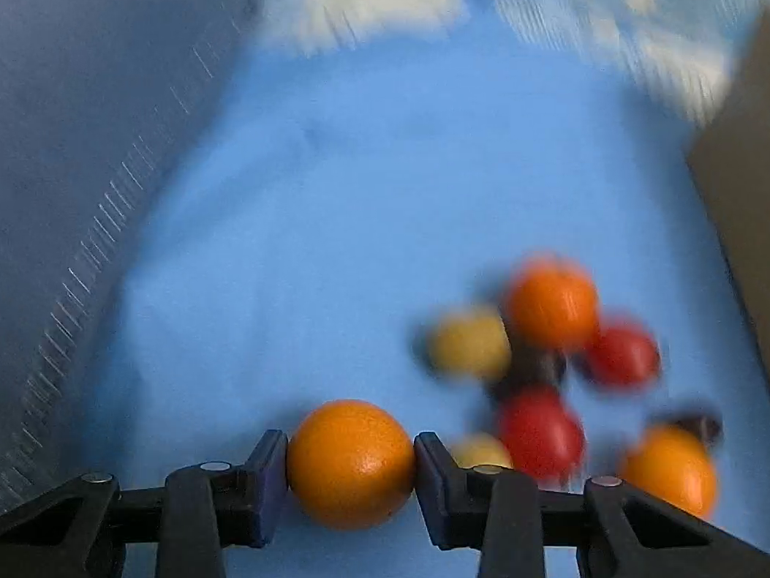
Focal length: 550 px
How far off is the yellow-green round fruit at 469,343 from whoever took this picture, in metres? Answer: 0.196
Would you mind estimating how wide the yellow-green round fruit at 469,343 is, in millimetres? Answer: 30
